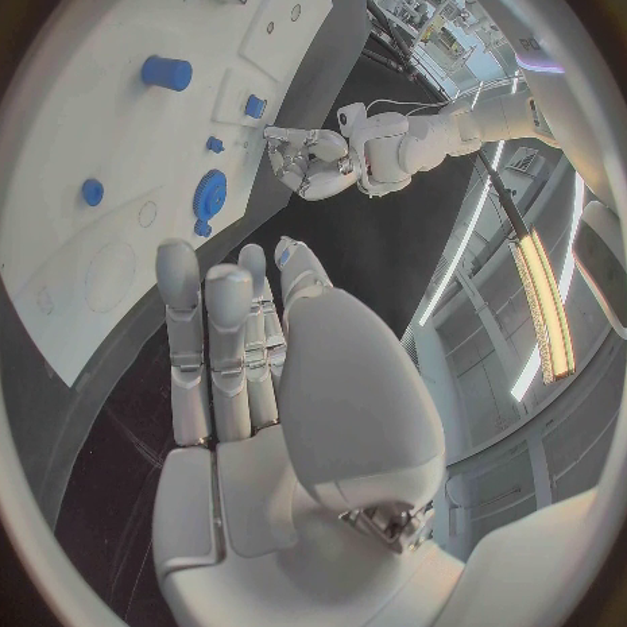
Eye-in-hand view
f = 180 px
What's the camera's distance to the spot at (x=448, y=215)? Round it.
104 cm.
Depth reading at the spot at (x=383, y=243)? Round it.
111 cm.
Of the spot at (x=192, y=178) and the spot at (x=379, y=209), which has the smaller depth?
The spot at (x=192, y=178).
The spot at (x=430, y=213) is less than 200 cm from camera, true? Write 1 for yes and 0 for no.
1
